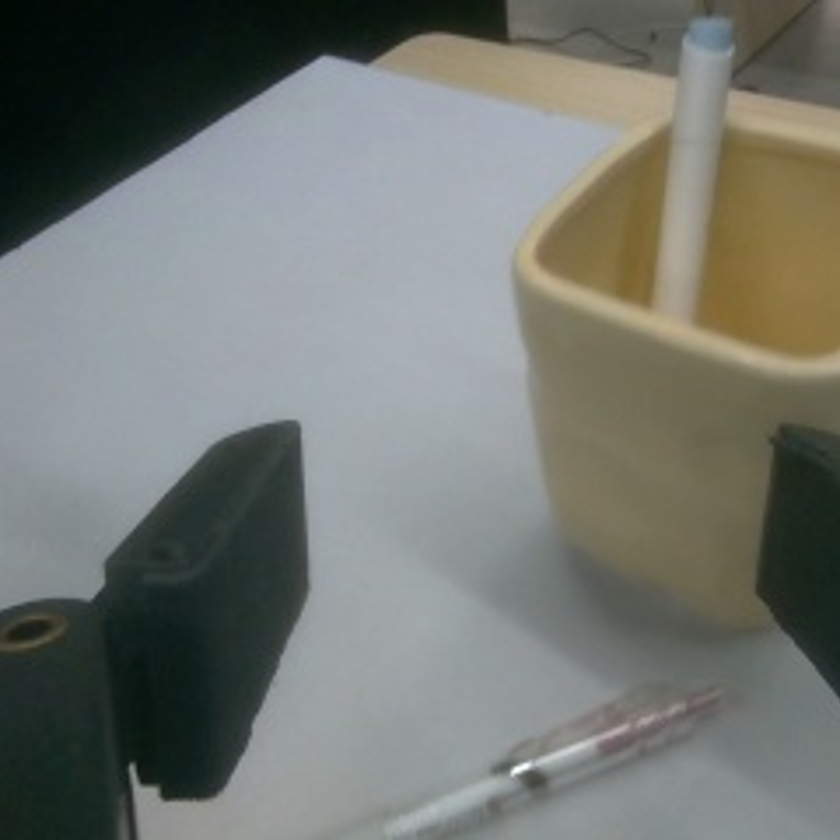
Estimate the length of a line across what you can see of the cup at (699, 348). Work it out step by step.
Physical span ≈ 13.2 cm
Endpoints: (573, 545), (837, 136)
Span in pixels = √((837 − 573)² + (545 − 136)²) = 487 px
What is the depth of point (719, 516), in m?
0.18
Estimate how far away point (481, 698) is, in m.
0.22
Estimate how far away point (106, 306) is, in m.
0.38
